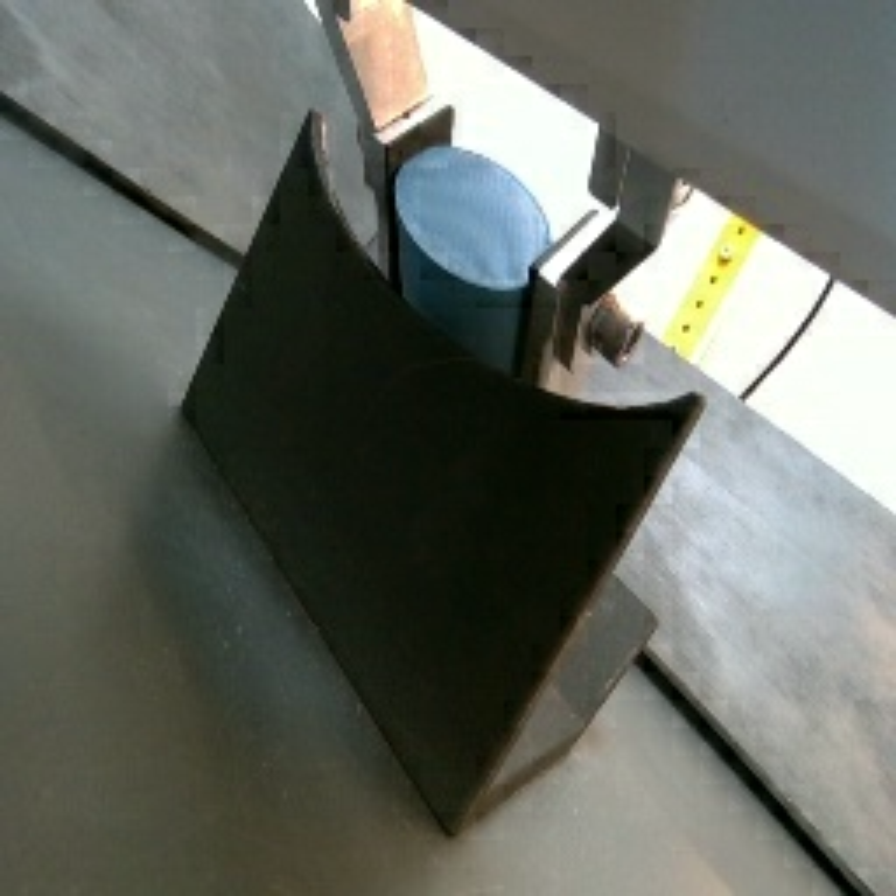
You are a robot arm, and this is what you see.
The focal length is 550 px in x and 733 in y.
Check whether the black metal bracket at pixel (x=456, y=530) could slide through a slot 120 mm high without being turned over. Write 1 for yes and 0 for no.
1

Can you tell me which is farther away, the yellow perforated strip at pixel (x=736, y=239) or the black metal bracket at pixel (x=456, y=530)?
The yellow perforated strip

